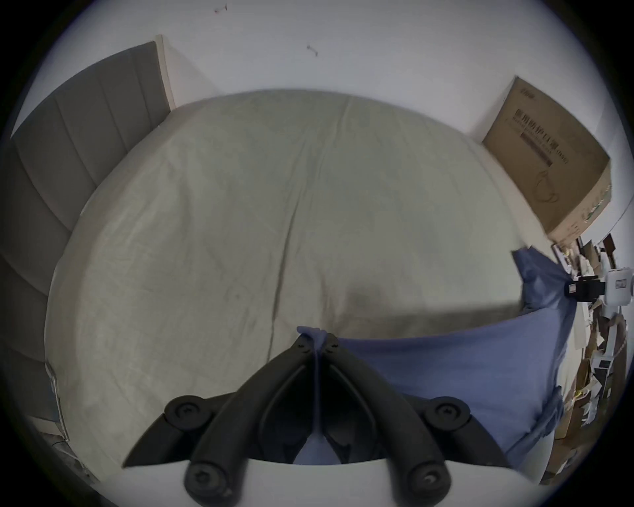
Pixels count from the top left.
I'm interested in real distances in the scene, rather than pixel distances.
Give an estimate of the distance between the point at (x=164, y=326) and the point at (x=188, y=350).
Roughly 0.037 meters.
what is the distance from camera to the point at (x=157, y=252) minus the distance to the point at (x=164, y=326)
Roughly 0.035 meters.
At what distance from the camera does the point at (x=188, y=350) appear?
Roughly 0.132 meters.
